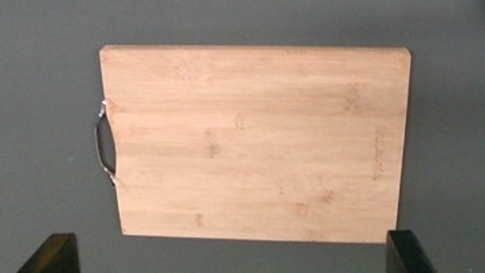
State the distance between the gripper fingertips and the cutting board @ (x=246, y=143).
roughly 427mm
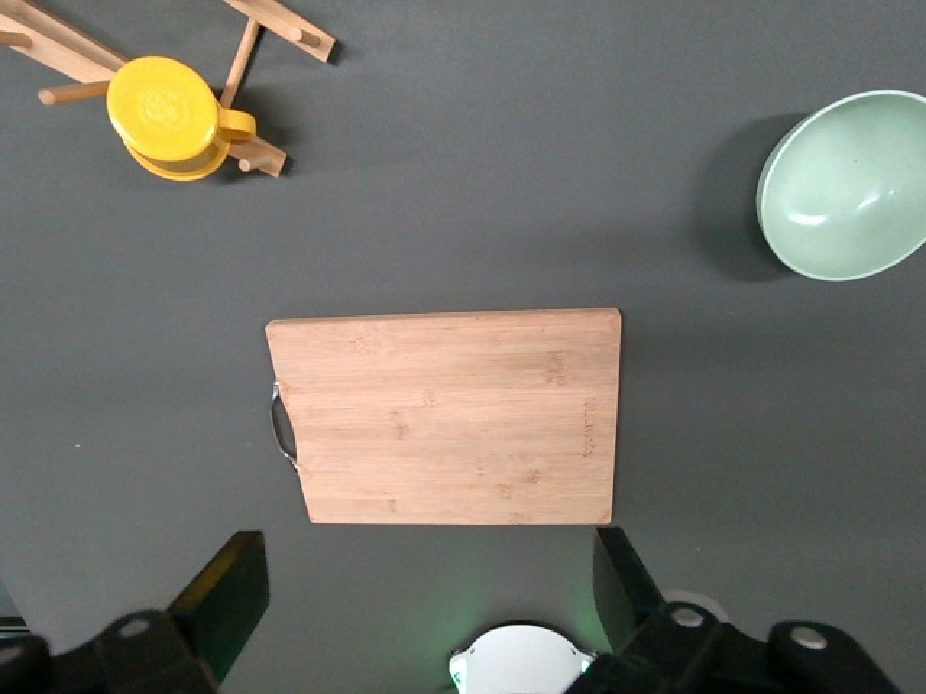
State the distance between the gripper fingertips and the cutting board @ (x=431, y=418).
roughly 392mm
